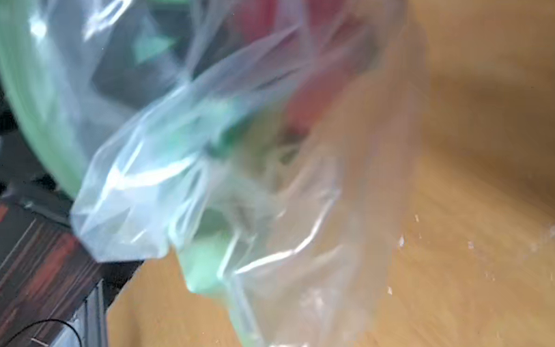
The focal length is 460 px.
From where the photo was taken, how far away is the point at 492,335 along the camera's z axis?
0.941 ft

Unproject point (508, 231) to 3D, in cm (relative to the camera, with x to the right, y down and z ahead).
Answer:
(14.5, 3.4, 31.6)

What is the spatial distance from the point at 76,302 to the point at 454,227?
0.653 metres

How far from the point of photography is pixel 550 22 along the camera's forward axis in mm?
391

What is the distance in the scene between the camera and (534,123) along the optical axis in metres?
0.347

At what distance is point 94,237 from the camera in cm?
12.7

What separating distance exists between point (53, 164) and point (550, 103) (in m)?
0.343

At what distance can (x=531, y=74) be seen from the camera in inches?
14.76

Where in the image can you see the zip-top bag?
(196, 82)

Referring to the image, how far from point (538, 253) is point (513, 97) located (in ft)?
0.418

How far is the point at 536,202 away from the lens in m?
0.314

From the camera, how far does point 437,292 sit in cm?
32.6

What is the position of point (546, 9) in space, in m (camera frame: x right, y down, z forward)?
(0.214, -0.124, 0.402)

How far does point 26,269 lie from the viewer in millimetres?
706
